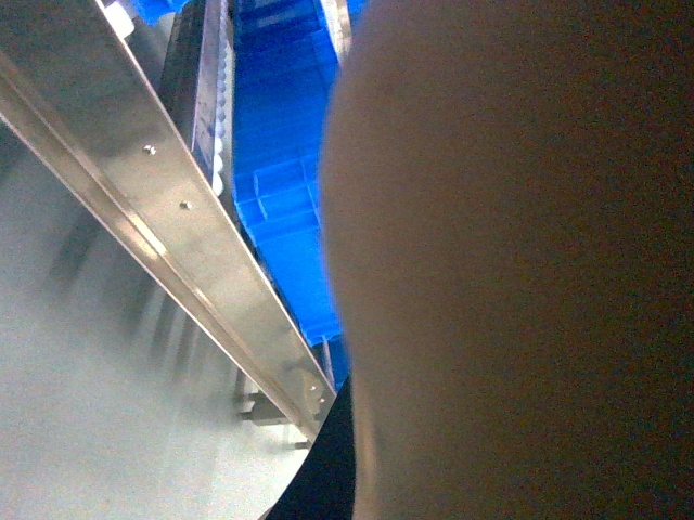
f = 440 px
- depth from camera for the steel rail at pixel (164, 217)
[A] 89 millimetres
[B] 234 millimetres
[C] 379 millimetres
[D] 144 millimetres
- C
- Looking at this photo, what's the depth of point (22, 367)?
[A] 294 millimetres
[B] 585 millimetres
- B
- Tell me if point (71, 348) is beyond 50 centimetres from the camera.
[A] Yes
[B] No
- A
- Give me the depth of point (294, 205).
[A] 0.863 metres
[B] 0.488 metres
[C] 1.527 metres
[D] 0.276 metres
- B
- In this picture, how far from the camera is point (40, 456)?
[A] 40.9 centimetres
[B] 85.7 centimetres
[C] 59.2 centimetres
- C
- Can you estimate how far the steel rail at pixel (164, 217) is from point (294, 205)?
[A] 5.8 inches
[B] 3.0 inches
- A
